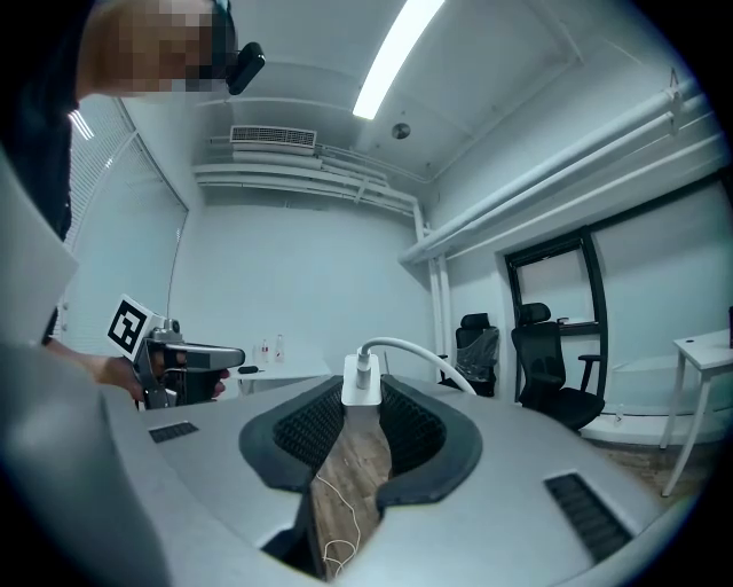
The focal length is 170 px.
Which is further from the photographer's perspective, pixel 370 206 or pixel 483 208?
pixel 370 206

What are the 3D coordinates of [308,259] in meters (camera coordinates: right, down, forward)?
(-0.676, -0.392, 2.083)

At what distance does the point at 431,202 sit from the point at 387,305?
1.726 meters

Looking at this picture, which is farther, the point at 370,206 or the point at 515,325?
the point at 370,206

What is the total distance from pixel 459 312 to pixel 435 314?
1.069 ft

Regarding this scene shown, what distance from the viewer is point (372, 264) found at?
2.398 meters

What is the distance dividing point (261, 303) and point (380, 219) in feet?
6.826

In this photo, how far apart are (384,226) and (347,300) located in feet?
4.385

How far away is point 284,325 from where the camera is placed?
1.843m

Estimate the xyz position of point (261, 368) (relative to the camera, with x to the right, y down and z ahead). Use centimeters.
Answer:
(-95.1, 72.8, 141.3)

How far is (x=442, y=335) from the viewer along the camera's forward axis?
212.6cm

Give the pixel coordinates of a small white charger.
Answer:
(362, 381)

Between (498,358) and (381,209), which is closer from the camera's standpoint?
(498,358)

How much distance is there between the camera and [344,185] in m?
2.067

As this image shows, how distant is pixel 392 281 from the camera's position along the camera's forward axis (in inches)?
97.15

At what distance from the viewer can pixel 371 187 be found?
2.011 meters

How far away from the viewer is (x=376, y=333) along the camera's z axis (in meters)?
2.226

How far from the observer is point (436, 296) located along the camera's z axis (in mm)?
2255
